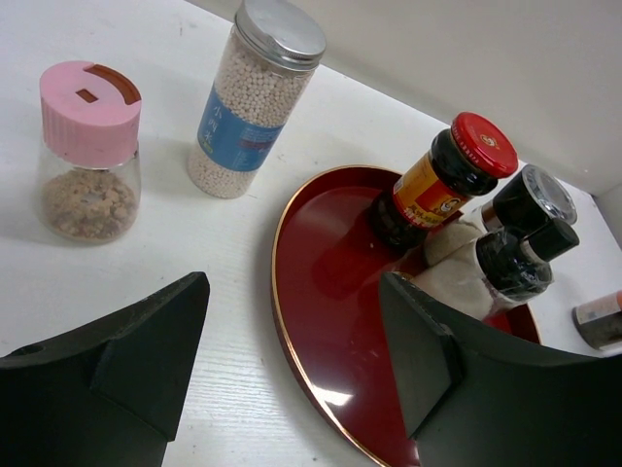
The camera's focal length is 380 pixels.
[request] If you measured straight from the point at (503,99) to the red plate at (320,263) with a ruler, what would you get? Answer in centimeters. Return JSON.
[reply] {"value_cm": 47.8}
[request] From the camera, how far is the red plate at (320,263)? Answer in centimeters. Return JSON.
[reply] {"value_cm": 34.0}
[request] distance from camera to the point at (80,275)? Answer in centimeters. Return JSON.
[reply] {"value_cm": 24.6}
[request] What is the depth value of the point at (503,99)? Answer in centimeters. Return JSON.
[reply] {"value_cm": 60.8}
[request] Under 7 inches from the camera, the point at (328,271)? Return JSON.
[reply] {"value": false}
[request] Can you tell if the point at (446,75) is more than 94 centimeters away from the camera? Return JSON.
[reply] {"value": false}
